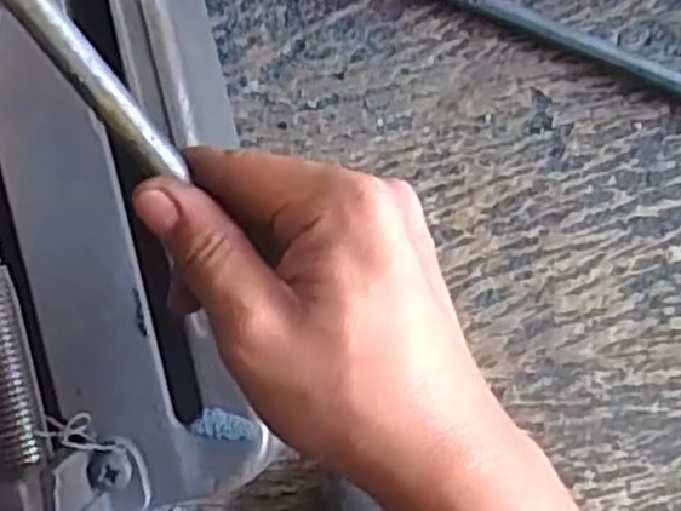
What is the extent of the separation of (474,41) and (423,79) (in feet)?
0.105

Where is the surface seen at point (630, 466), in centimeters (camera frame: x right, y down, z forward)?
(14.8, 10.8, 45.8)

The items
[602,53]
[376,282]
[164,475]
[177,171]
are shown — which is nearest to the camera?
[376,282]

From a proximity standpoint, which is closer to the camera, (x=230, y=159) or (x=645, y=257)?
(x=230, y=159)

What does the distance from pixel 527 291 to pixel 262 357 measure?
24.1 cm

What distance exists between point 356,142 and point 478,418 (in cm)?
22.7

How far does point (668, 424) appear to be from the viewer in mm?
457

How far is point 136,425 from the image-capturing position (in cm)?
39.3

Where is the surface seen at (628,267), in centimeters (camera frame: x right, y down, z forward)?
(14.6, 0.6, 45.6)

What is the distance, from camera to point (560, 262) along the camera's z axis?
0.456 meters

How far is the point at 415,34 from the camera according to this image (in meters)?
0.456

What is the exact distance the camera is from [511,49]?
1.494 ft

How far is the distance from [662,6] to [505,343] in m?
0.188

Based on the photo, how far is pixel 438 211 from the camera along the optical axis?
1.503 ft

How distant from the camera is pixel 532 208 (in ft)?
1.498

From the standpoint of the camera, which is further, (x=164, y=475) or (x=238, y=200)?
(x=164, y=475)

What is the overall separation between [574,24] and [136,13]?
21.5 centimetres

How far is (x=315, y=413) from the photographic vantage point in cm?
24.6

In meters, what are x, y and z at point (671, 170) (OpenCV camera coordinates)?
(0.168, -0.043, 0.454)

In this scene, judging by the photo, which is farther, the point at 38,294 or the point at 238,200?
the point at 38,294

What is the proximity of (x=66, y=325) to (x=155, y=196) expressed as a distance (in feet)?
0.506

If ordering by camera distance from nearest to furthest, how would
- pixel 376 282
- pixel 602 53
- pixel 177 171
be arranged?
1. pixel 376 282
2. pixel 177 171
3. pixel 602 53

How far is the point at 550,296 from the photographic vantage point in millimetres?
457
